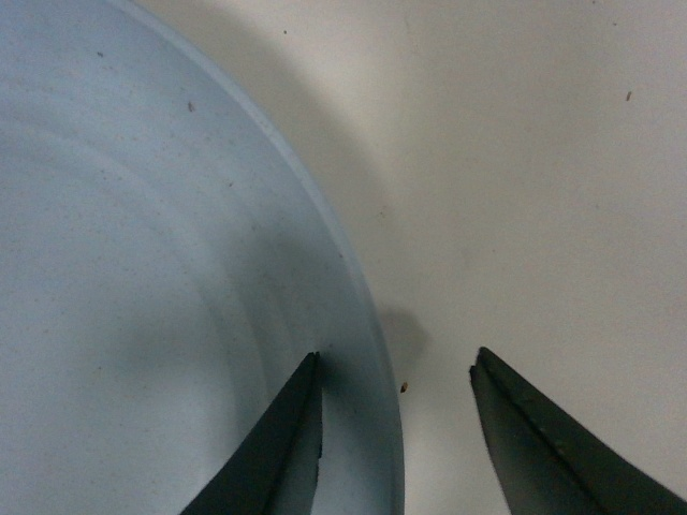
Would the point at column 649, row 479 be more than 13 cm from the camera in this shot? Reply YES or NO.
NO.
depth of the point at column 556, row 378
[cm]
10.5 cm.
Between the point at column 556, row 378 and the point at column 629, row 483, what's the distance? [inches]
1.7 in.
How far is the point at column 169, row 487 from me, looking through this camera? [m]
0.098 m.
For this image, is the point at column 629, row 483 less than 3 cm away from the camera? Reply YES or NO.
NO.
